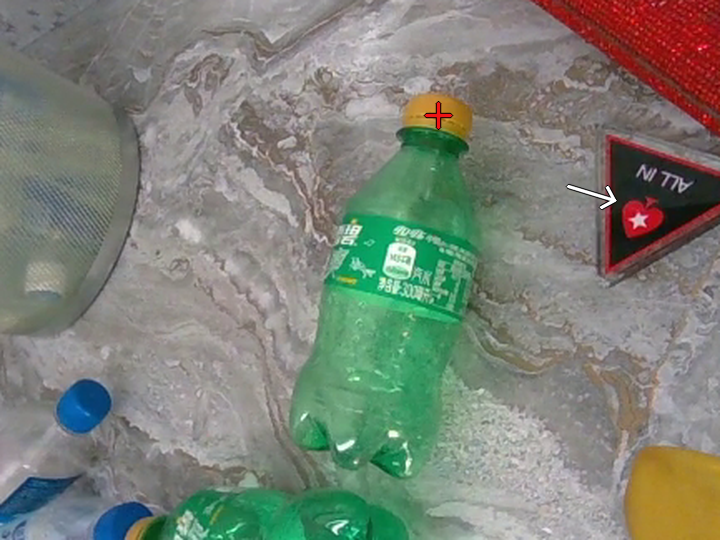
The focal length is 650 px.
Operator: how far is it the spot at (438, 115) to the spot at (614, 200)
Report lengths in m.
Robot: 0.079 m
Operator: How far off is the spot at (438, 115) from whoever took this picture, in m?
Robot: 0.281 m
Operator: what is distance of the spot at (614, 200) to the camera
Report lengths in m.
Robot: 0.263 m
